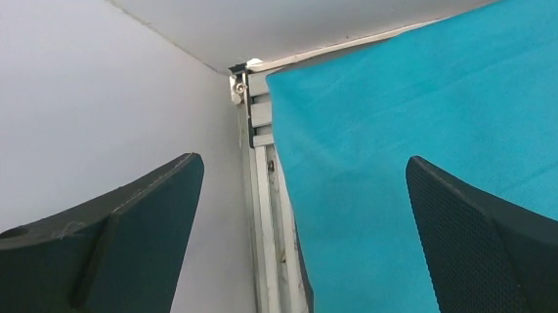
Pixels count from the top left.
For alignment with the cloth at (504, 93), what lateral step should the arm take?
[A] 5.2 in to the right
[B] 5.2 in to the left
A
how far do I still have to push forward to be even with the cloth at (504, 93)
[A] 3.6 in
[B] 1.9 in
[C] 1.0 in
A
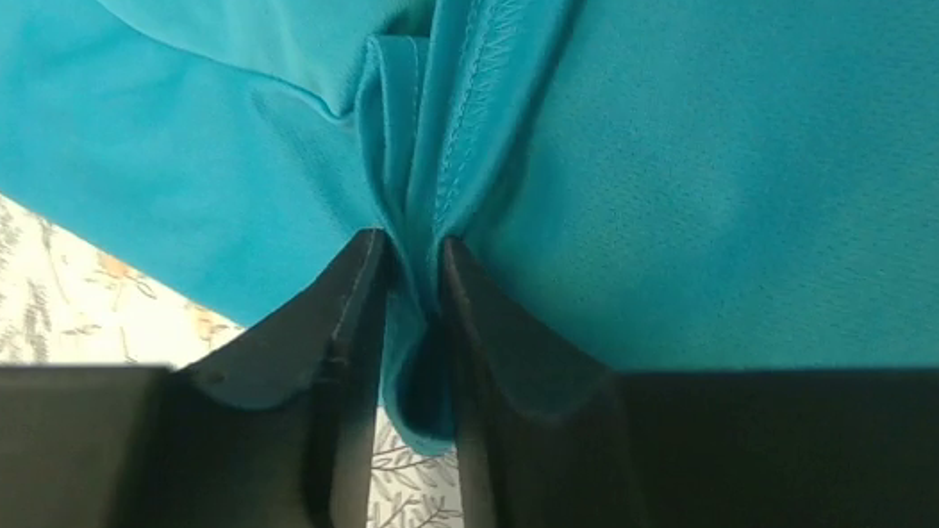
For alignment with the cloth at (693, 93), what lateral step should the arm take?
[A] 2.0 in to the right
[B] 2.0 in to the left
A
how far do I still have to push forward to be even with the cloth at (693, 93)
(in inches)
0.4 in
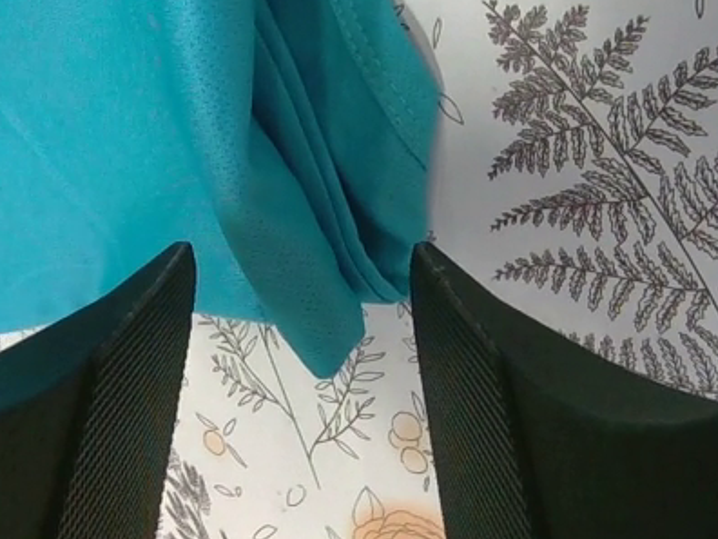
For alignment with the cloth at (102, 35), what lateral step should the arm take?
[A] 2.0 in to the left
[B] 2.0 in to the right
A
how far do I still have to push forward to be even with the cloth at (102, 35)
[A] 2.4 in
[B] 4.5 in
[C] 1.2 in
A
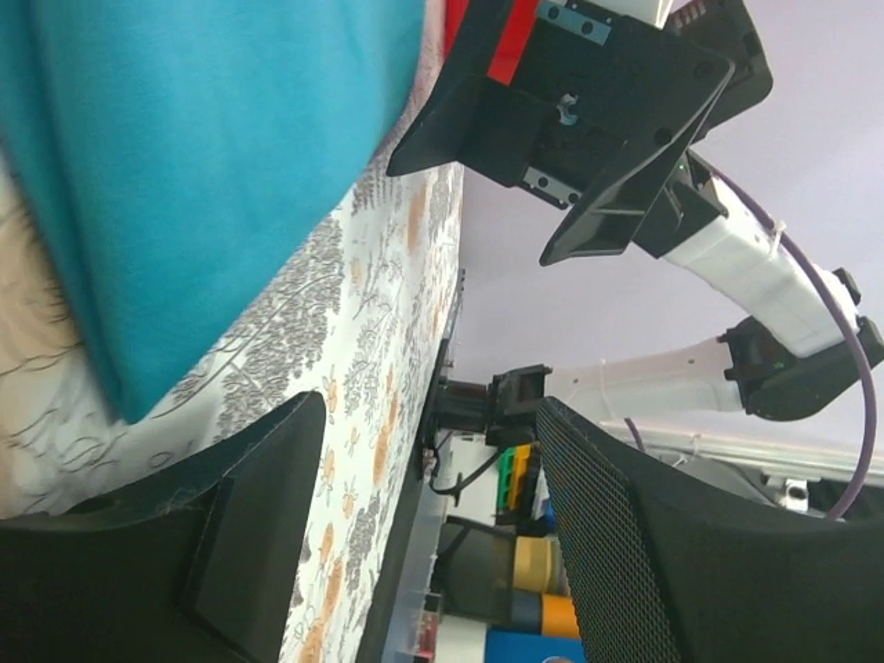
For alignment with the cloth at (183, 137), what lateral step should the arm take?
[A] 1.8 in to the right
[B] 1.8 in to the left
B
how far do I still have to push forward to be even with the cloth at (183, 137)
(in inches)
0.4 in
